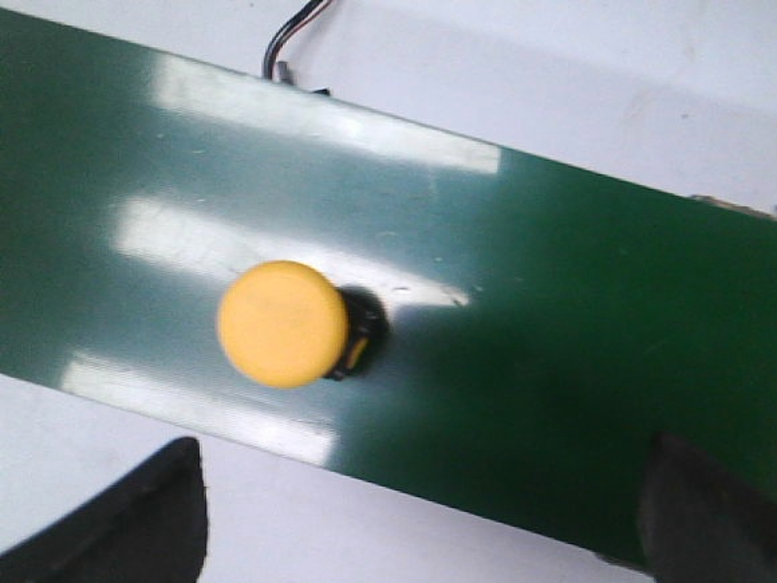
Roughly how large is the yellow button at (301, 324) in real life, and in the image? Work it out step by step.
Real span ≈ 3.6 cm
Endpoints: (219, 324), (347, 324)
Span in pixels = 347 - 219 = 128 px
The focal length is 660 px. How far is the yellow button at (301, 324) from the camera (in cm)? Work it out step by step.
Depth = focal length · real span / span in pixels = 660 · 3.6 / 128 = 18.6 cm
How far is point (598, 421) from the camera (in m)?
0.266
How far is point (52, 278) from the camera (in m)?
0.271
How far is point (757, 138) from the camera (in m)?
0.330
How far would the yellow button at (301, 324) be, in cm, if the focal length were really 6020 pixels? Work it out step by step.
Depth = focal length · real span / span in pixels = 6020 · 3.6 / 128 = 169.3 cm
